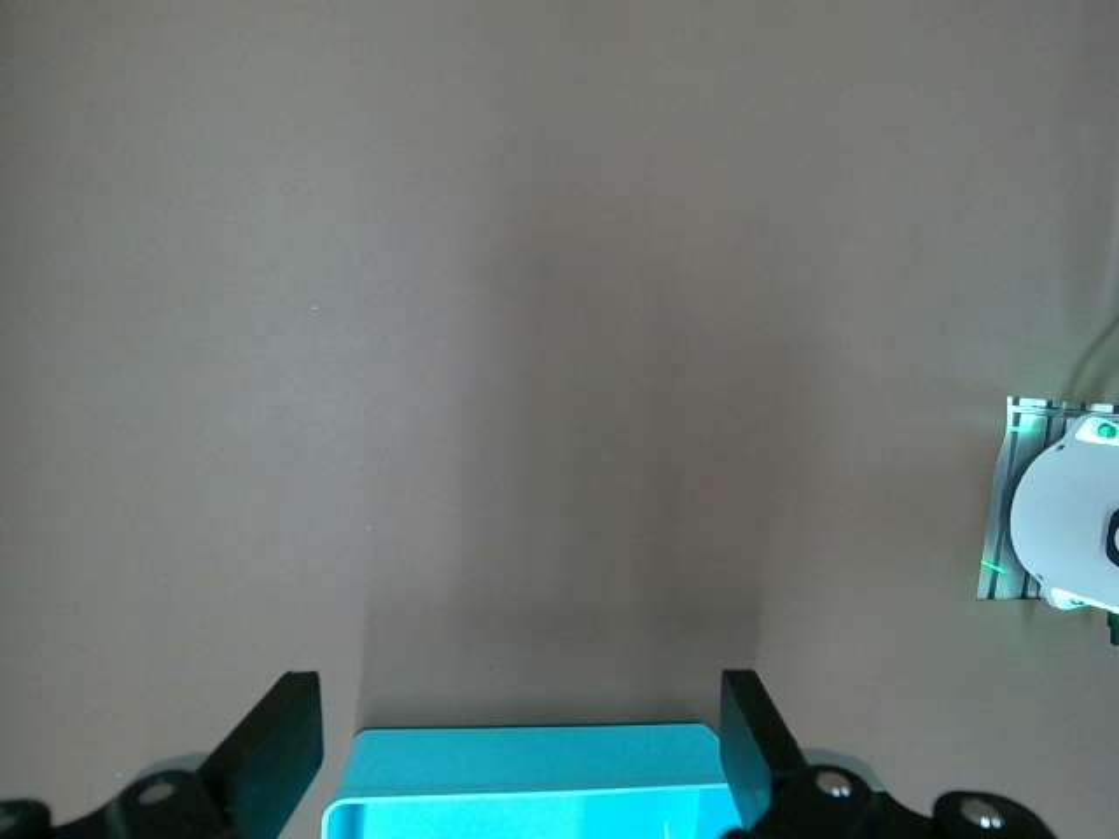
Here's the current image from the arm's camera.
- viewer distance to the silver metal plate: 24.9 inches
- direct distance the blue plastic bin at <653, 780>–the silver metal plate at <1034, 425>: 18.8 inches
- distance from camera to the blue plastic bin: 19.4 inches
